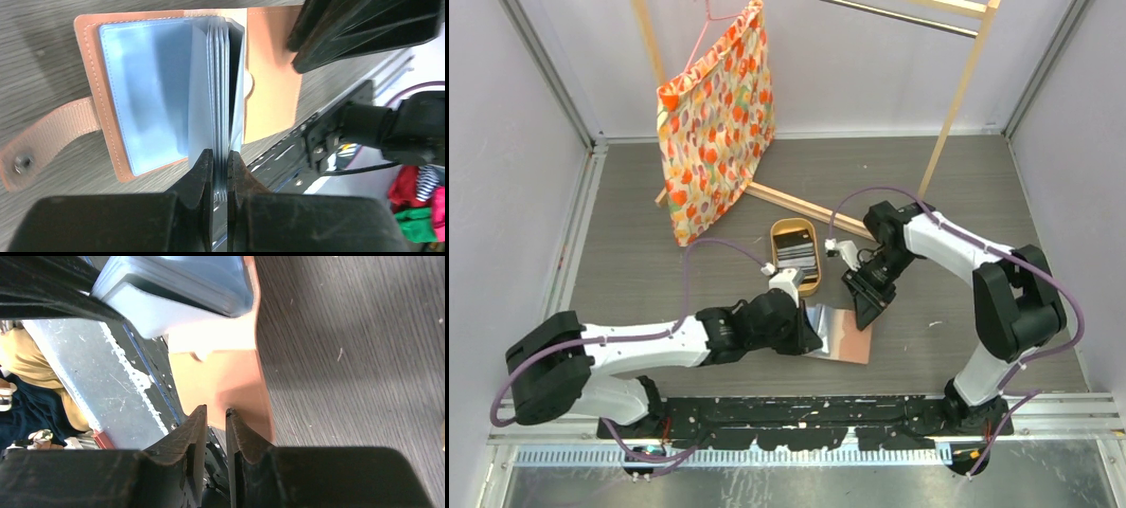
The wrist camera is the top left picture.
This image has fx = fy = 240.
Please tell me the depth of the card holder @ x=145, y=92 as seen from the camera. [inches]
5.3 inches
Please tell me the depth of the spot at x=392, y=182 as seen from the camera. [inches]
24.8 inches
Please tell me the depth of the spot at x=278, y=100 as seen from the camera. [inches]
7.6 inches
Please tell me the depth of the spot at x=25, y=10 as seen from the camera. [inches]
5.3 inches
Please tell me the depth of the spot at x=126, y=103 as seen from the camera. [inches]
5.2 inches
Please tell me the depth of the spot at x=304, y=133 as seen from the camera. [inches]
12.8 inches
